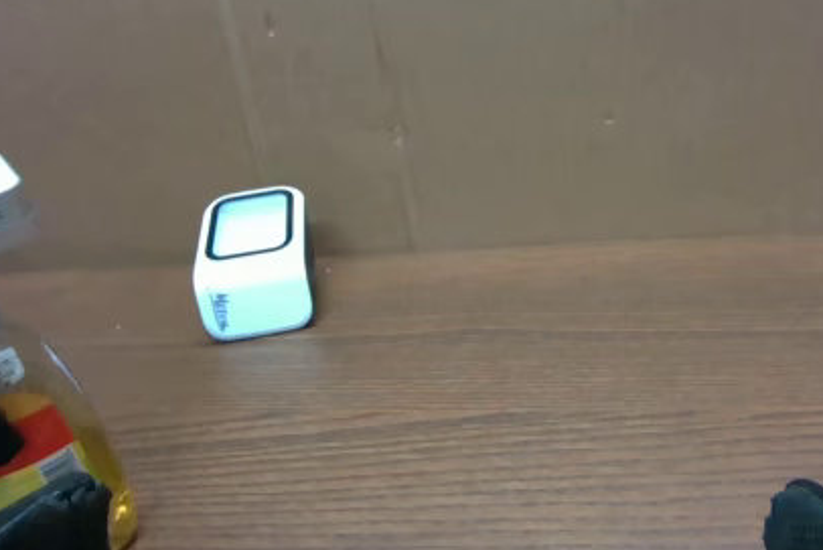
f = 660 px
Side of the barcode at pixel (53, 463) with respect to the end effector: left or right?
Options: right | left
left
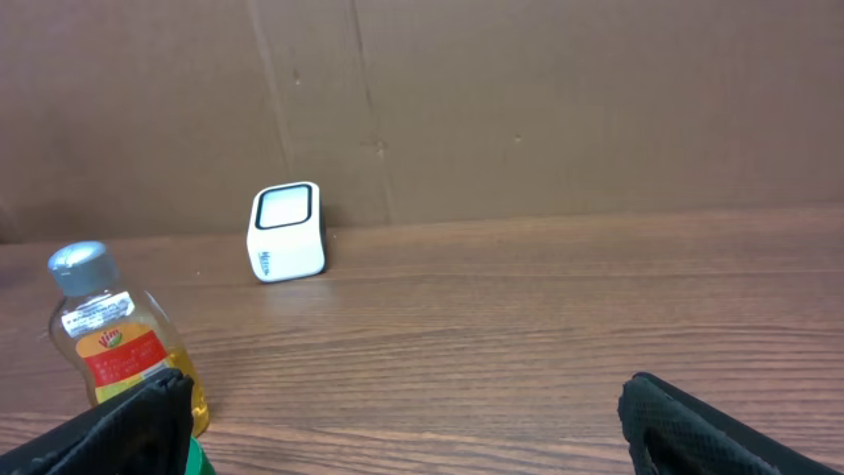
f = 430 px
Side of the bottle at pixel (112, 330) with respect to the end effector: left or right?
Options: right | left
left
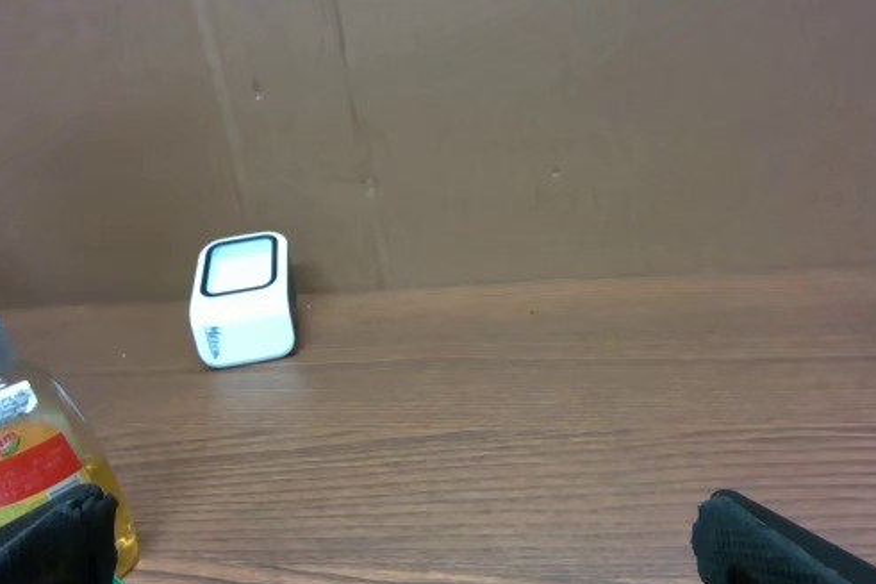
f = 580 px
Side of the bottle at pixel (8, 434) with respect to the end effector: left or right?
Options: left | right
left
